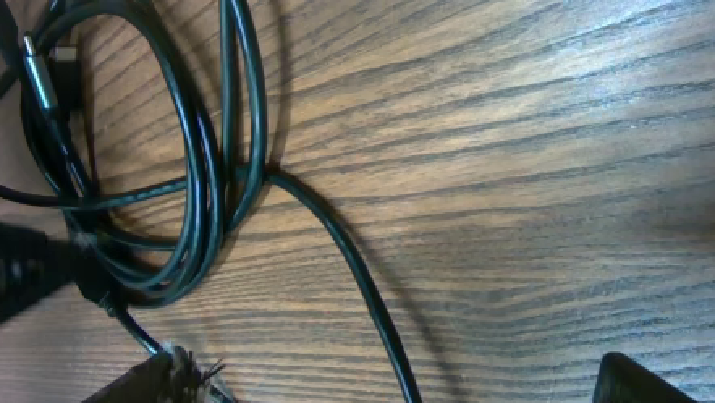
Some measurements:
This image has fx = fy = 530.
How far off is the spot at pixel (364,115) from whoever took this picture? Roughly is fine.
0.15 metres
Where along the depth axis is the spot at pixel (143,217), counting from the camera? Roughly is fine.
0.23 metres
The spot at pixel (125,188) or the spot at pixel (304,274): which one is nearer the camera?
the spot at pixel (304,274)
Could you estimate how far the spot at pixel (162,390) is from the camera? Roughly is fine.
0.08 metres
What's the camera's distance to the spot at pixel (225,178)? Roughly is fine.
0.19 metres
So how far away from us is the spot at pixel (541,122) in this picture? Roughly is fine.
0.12 metres
